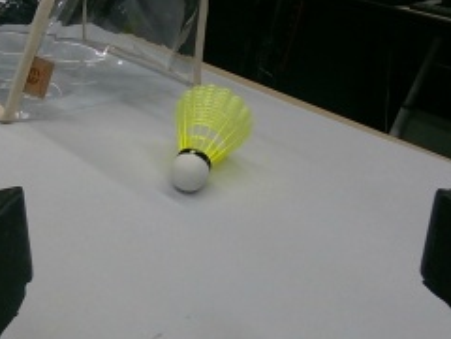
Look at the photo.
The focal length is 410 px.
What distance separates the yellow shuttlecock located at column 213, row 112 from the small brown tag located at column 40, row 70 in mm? 148mm
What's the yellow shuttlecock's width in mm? 55mm
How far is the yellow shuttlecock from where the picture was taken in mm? 308mm
